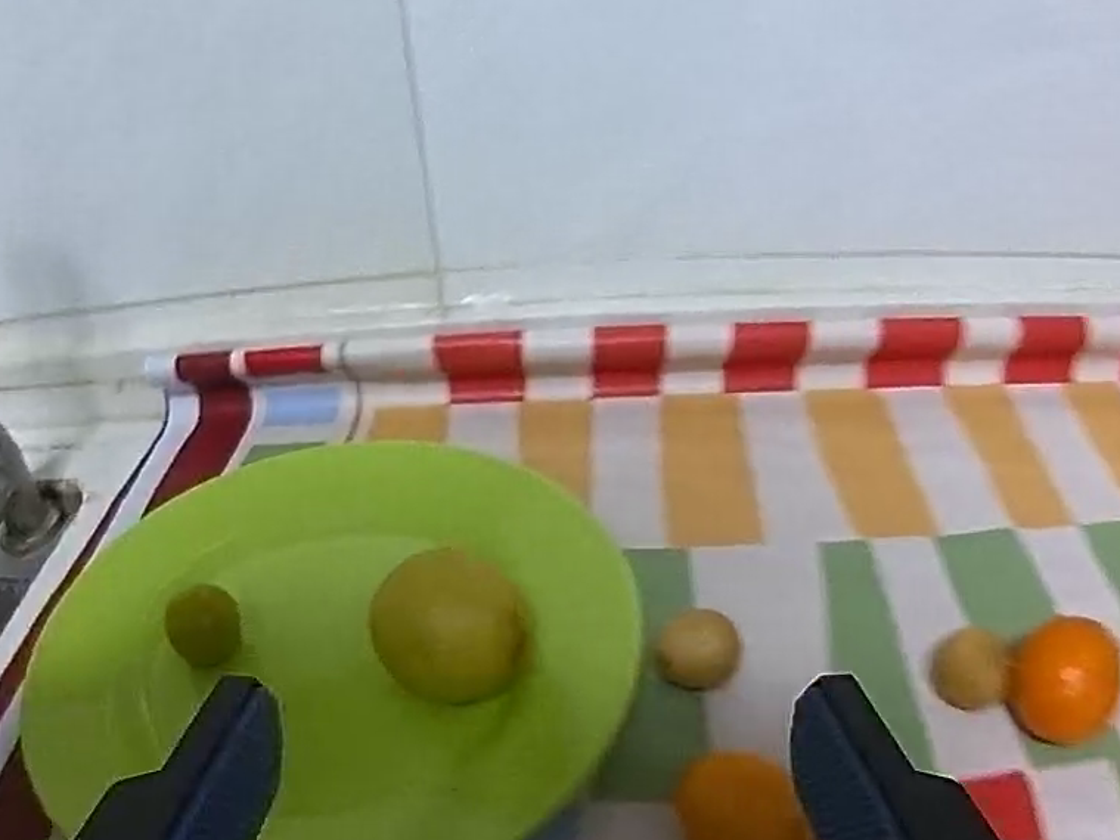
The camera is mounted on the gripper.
<question>If a pointer moved straight across the picture from right to left, would it pass the large yellow-green fruit at pixel [450, 625] before the small green fruit at pixel [202, 622]?
A. yes
B. no</question>
<answer>A</answer>
<question>Should the camera pan left to bring the small green fruit at pixel [202, 622] to the centre of the shot?
A. no
B. yes</question>
<answer>B</answer>
